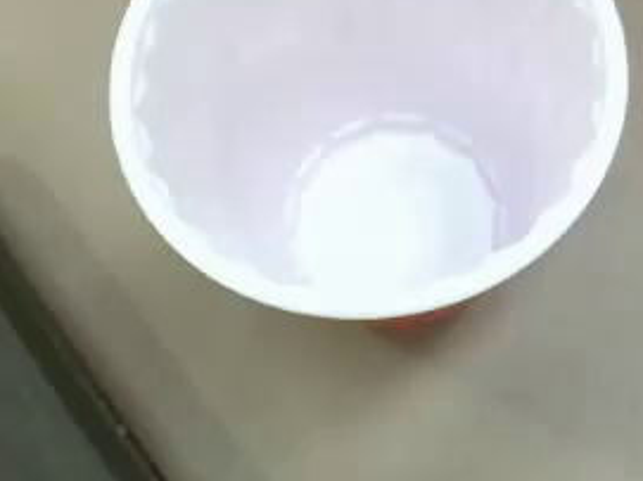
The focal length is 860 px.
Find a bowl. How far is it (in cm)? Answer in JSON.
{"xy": [368, 84], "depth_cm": 23.0}
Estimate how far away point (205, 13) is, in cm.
17.4
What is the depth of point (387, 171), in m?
0.25
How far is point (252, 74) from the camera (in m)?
0.20
